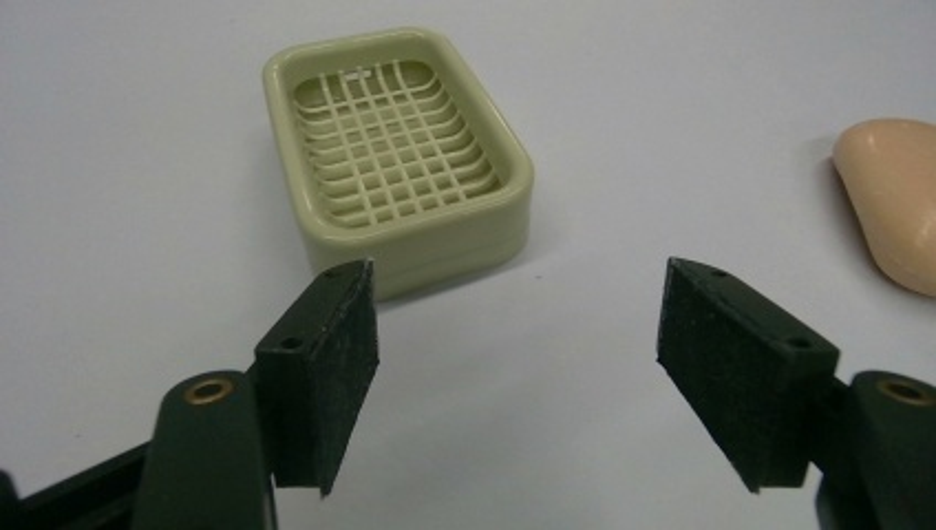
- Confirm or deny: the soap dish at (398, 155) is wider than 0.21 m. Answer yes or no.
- No.
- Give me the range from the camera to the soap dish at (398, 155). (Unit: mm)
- Roughly 197 mm.
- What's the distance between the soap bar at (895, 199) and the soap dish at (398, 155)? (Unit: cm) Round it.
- Somewhere around 19 cm.
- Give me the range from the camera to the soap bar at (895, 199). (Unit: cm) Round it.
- 18 cm.
